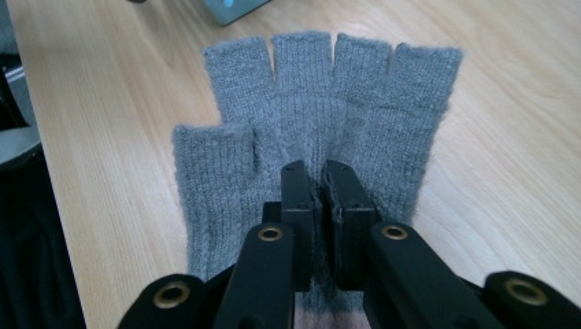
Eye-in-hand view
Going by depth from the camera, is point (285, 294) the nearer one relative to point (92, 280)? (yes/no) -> Yes
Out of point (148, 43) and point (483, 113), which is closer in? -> Point (483, 113)
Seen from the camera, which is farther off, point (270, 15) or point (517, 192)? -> Point (270, 15)
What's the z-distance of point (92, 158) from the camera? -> 9.3 inches
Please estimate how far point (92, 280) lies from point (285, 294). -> 8.3 inches
